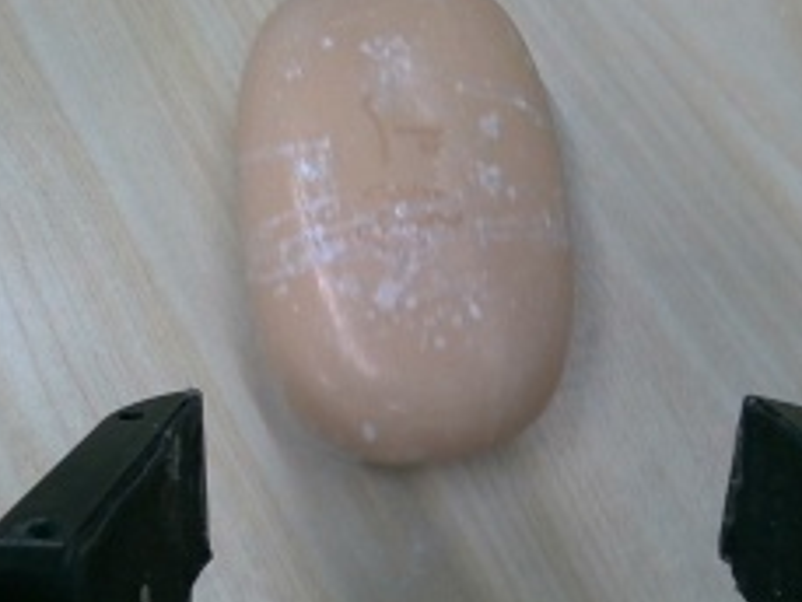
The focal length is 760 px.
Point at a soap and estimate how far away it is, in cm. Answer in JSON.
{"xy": [404, 208], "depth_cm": 12.4}
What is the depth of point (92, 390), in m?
0.149
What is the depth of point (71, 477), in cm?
7.3
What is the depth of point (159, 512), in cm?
7.9
